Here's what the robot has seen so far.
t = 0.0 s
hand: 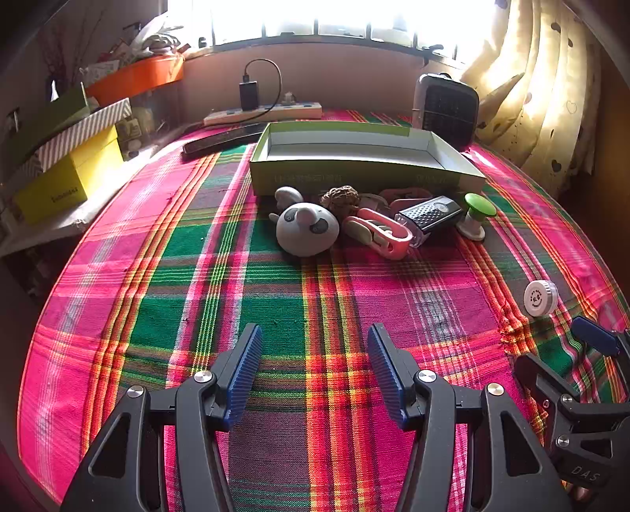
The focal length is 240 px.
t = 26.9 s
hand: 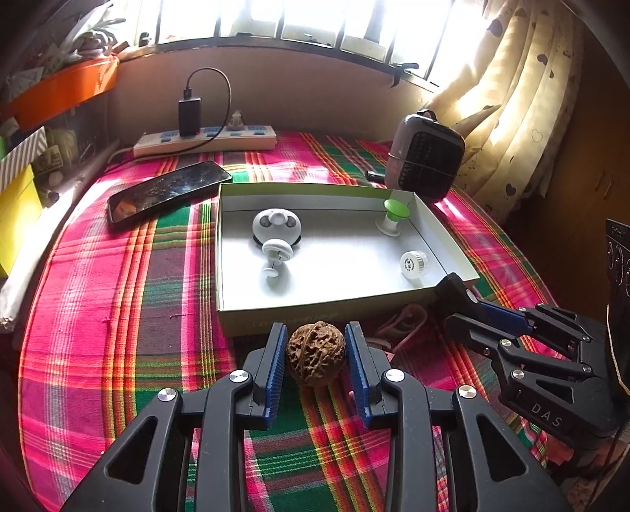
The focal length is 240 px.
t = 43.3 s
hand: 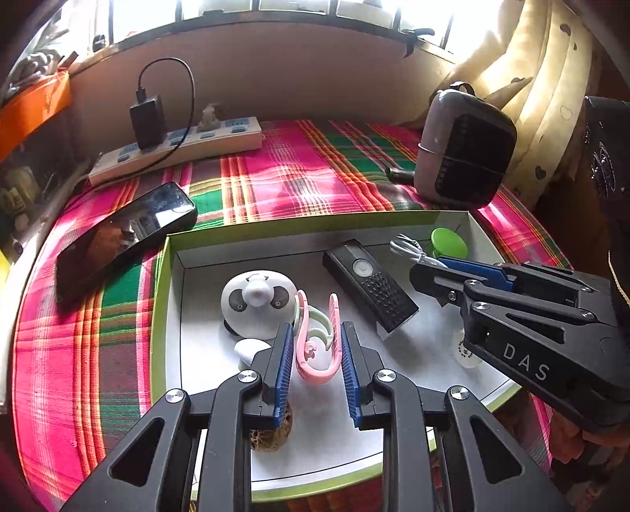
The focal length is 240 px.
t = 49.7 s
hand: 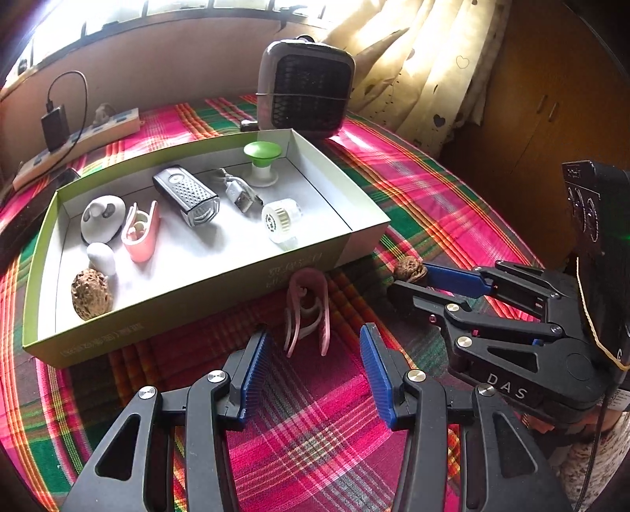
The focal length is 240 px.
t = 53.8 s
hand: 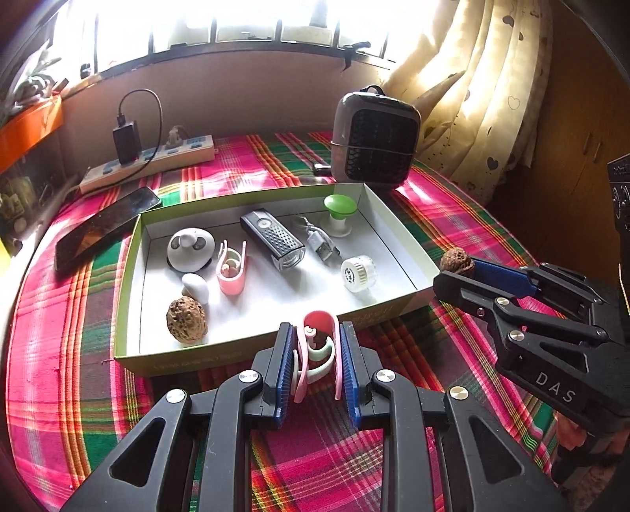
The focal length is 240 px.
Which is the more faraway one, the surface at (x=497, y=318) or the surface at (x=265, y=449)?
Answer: My answer is the surface at (x=265, y=449).
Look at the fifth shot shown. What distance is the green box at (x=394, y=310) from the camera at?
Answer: The green box at (x=394, y=310) sits about 6.7 in away.
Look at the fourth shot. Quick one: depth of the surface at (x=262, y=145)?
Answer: The camera is 7.5 in from the surface at (x=262, y=145).
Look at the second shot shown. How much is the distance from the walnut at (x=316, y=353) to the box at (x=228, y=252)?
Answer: About 5.5 in, straight-line.
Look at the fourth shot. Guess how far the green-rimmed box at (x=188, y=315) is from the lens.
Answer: Roughly 4.4 in.
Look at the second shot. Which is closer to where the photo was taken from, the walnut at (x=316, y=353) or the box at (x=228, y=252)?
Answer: The walnut is closer.
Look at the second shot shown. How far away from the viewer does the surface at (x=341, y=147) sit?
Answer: The surface at (x=341, y=147) sits about 18.1 in away.
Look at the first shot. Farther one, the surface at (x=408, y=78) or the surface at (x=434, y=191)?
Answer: The surface at (x=408, y=78) lies farther out.
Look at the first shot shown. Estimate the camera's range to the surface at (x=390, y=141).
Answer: Around 12.0 in.
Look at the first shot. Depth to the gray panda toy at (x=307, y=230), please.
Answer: I'd say 6.2 in.
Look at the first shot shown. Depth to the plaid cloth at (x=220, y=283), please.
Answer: I'd estimate 5.8 in.
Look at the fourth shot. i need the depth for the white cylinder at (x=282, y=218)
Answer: Its depth is about 5.8 in.
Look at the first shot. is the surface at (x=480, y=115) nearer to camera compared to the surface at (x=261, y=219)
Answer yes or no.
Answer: No
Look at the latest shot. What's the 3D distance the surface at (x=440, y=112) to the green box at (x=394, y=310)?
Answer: ~23.4 in
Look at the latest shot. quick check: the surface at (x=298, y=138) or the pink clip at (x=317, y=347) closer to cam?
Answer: The pink clip at (x=317, y=347) is the nearer one.
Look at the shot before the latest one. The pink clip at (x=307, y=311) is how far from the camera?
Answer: Around 5.3 in.
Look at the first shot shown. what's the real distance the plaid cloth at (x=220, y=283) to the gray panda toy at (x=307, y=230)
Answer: Close to 2.6 in.
